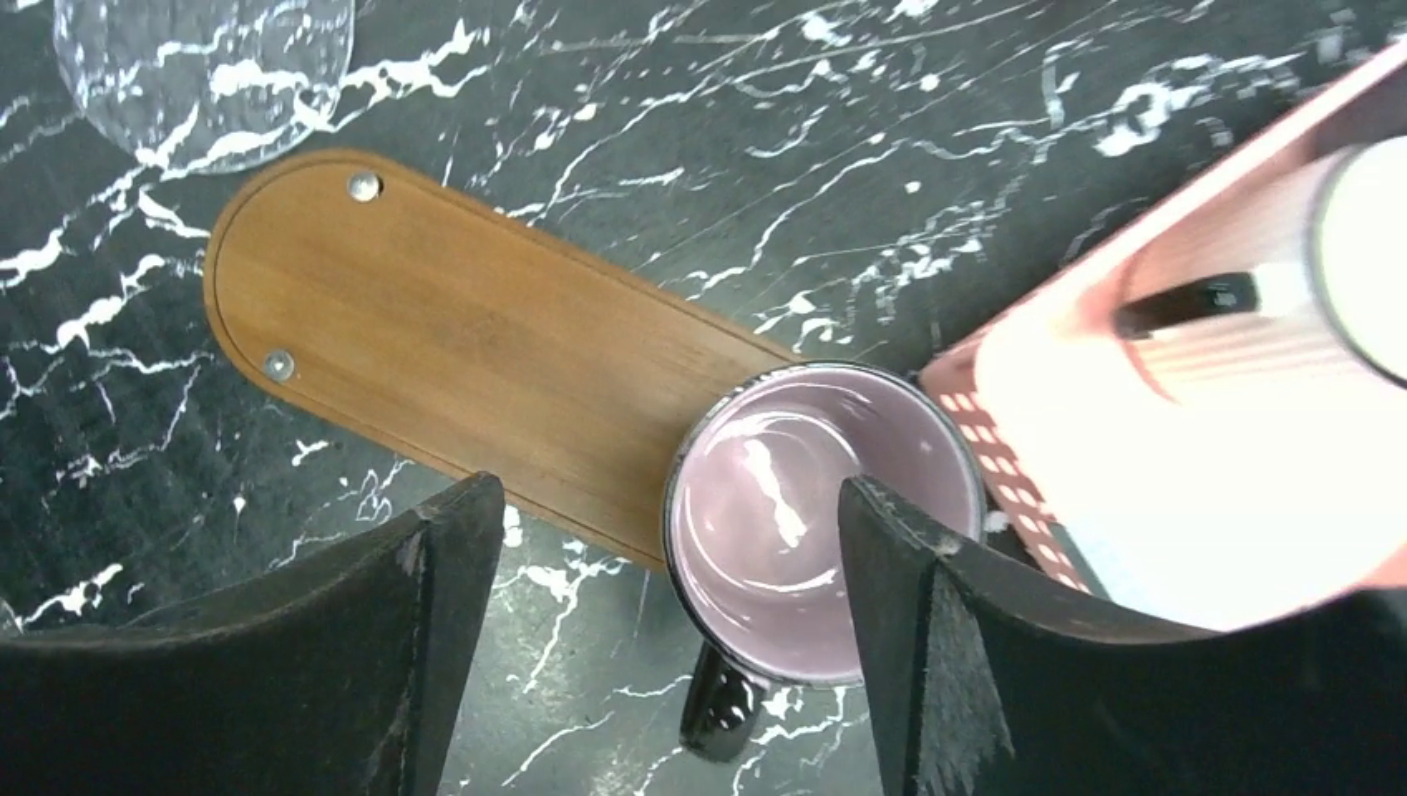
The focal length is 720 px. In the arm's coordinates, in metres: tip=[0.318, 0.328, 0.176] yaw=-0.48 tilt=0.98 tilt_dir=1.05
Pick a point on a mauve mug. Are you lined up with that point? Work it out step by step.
Mauve mug: pixel (749, 485)
Spot straight below the gripper: (665, 487)
Offset right in the picture ≈ 0.034 m
Offset up in the picture ≈ 0.001 m
Picture right, in the arm's axes = (cos(yaw), sin(yaw)) = (cos(-0.48), sin(-0.48)) = (0.887, -0.462)
Picture up, in the arm's axes = (-sin(yaw), cos(yaw)) = (0.462, 0.887)
Move = offset right × picture right + offset up × picture up = 0.034 × (0.887, -0.462) + 0.001 × (0.462, 0.887) = (0.031, -0.015) m
Goal = tip + move = (0.318, 0.328) + (0.031, -0.015) = (0.349, 0.313) m
Length of the move = √(0.031² + (-0.015)²) = 0.034 m
Lined up (within 0.02 m)? 0.034 ≥ 0.02, so no
